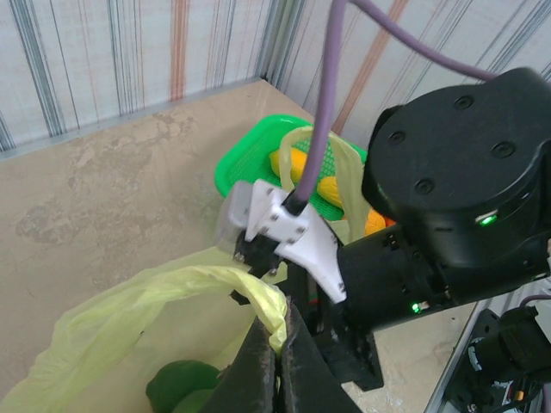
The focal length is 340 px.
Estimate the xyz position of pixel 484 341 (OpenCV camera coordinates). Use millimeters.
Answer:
(323, 208, 506)

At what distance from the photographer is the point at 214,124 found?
2.409ft

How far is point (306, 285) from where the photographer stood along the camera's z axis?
0.650 ft

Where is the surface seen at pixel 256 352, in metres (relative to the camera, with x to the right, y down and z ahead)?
(-0.003, 0.030, 0.068)

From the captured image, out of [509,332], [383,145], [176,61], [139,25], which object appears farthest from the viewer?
[176,61]

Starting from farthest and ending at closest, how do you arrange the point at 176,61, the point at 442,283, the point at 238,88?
the point at 238,88 → the point at 176,61 → the point at 442,283

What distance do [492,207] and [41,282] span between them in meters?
0.50

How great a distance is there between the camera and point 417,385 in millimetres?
477

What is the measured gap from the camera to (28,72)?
0.52 m

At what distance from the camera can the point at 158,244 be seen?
0.51 m

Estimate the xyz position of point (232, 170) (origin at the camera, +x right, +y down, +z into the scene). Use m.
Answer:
(-0.065, -0.054, 0.544)

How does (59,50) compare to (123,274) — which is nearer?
(123,274)

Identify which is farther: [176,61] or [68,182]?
[176,61]

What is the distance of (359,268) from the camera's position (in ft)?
0.63

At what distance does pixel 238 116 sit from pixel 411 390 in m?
0.62

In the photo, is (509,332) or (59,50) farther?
(59,50)

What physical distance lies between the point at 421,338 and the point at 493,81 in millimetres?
504

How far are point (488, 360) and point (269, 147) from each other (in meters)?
0.50

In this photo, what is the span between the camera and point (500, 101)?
0.387 feet

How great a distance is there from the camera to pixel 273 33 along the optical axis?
864mm

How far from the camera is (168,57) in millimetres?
694

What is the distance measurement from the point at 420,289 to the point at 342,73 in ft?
2.44

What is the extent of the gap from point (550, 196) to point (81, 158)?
0.63 metres
